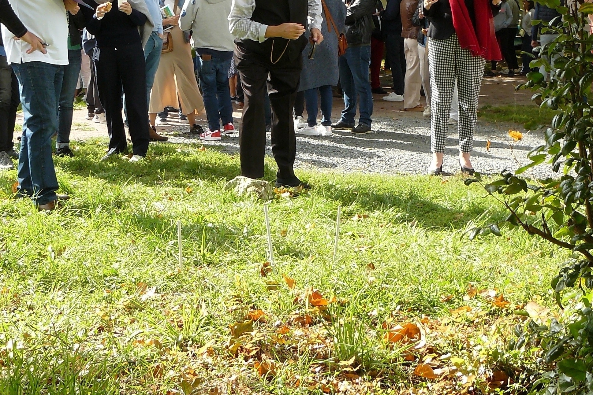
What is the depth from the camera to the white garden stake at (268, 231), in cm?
493.8
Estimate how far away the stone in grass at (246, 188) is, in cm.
725.4
